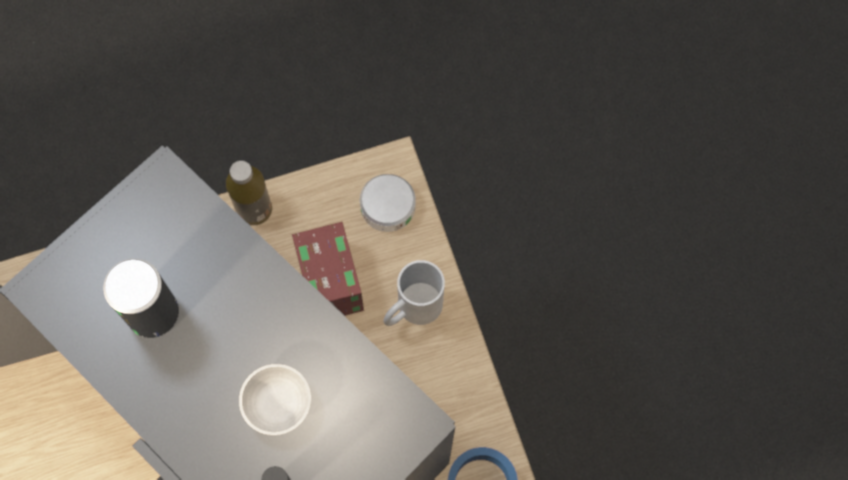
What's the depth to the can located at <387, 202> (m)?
1.85m
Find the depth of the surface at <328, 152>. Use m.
2.84m
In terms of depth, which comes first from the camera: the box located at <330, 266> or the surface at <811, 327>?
the box located at <330, 266>
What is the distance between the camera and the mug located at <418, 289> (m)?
1.84m
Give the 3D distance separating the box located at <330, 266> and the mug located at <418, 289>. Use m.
0.16m
